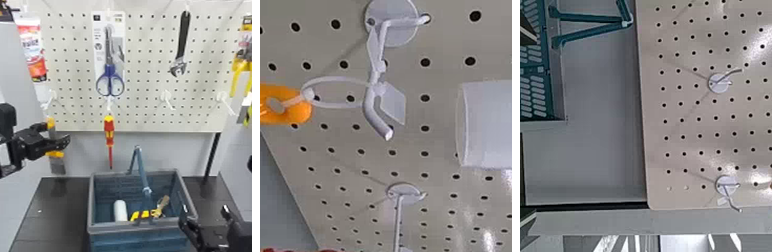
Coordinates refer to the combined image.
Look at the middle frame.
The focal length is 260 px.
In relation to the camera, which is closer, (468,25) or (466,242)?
(468,25)

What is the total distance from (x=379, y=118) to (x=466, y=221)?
242 mm

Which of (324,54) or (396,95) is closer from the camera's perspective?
(396,95)

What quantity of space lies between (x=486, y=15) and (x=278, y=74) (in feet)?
0.494

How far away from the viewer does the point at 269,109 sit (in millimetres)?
116

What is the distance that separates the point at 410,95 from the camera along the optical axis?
198 millimetres

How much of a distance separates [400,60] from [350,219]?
222 millimetres

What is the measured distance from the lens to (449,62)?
17.7 cm

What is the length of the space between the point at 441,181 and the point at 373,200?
81 mm

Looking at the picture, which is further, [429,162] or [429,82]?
[429,162]

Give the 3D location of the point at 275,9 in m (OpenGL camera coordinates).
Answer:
(-0.073, 0.077, -0.169)

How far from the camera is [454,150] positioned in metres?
0.227

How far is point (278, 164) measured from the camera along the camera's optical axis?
0.893ft

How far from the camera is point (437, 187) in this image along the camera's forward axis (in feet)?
0.854

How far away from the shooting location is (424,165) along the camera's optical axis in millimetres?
244

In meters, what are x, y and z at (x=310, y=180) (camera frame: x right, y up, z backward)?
(-0.082, -0.059, -0.281)

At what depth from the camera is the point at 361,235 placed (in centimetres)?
34.4
